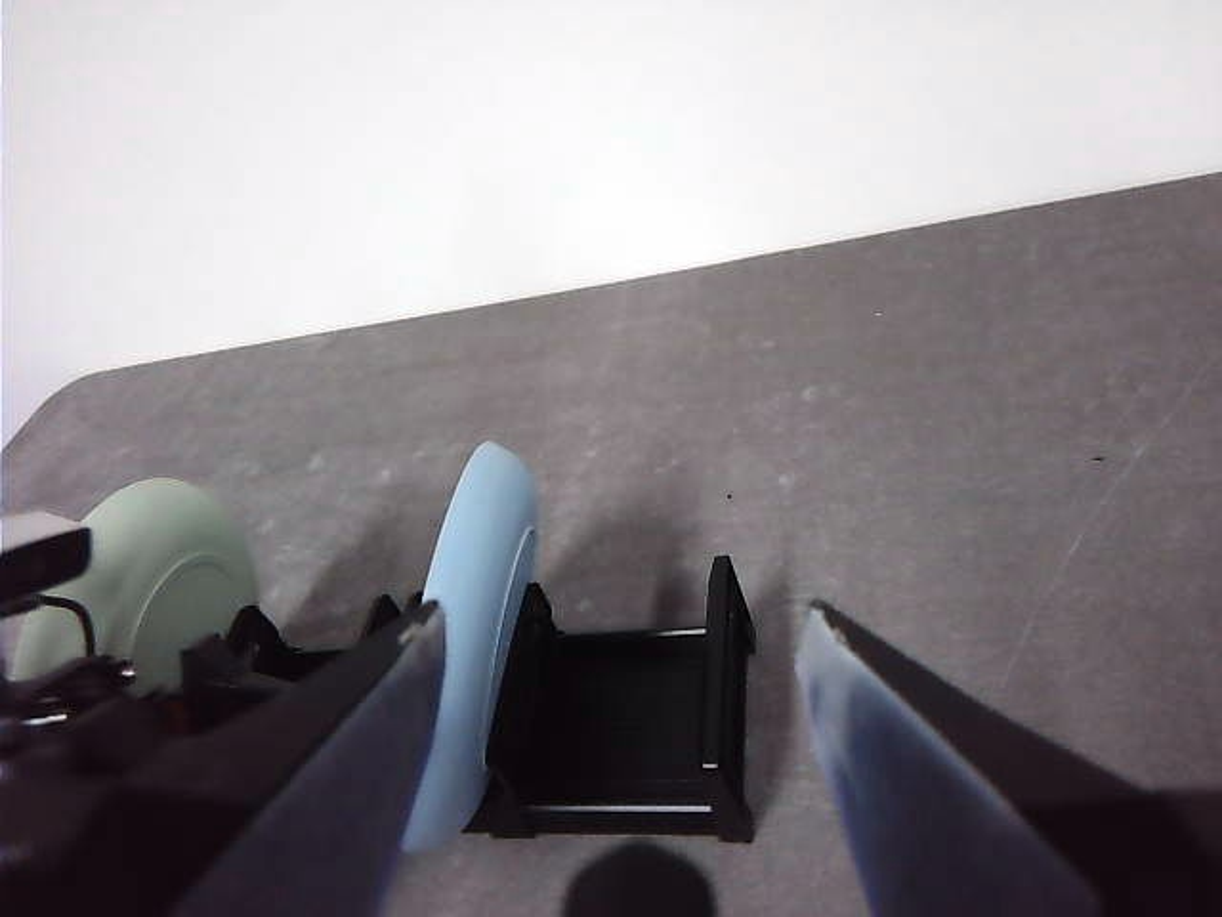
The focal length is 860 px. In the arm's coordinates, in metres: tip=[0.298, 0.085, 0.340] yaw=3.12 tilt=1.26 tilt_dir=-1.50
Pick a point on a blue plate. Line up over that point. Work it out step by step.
Blue plate: at (468, 633)
Going straight down, the gripper lands: below the image
Offset right in the image ≈ -0.104 m
Offset up in the image ≈ 0.135 m
Image right, in the arm's axes = (cos(yaw), sin(yaw)) = (cos(3.12), sin(3.12)) = (-1.000, 0.022)
Image up, in the arm's axes = (-sin(yaw), cos(yaw)) = (-0.022, -1.000)
Move = offset right × image right + offset up × image up = -0.104 × (-1.000, 0.022) + 0.135 × (-0.022, -1.000) = (0.101, -0.137) m
New position = tip + move = (0.298, 0.085) + (0.101, -0.137) = (0.399, -0.052) m
Length of the move = √(0.101² + (-0.137)²) = 0.170 m
Lined up already (within 0.02 m)? 0.170 ≥ 0.02, so no
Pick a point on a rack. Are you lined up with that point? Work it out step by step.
Rack: at (631, 726)
Going straight down, the gripper lands: below the image
Offset right in the image ≈ -0.074 m
Offset up in the image ≈ 0.186 m
Image right, in the arm's axes = (cos(yaw), sin(yaw)) = (cos(3.12), sin(3.12)) = (-1.000, 0.022)
Image up, in the arm's axes = (-sin(yaw), cos(yaw)) = (-0.022, -1.000)
Move = offset right × image right + offset up × image up = -0.074 × (-1.000, 0.022) + 0.186 × (-0.022, -1.000) = (0.070, -0.188) m
New position = tip + move = (0.298, 0.085) + (0.070, -0.188) = (0.368, -0.103) m
Length of the move = √(0.070² + (-0.188)²) = 0.201 m
Lined up (within 0.02 m)? 0.201 ≥ 0.02, so no
